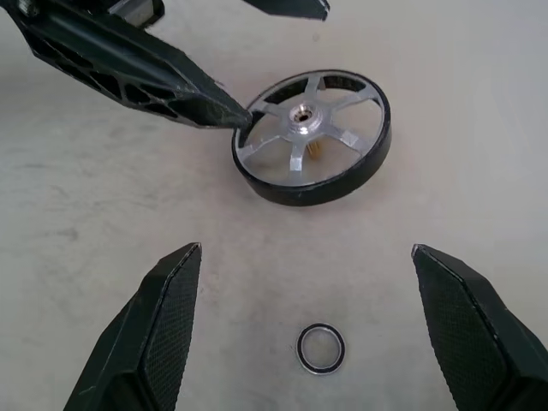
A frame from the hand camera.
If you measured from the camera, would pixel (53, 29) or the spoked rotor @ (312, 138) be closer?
Looks like pixel (53, 29).

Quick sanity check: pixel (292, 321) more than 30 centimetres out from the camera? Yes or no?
no

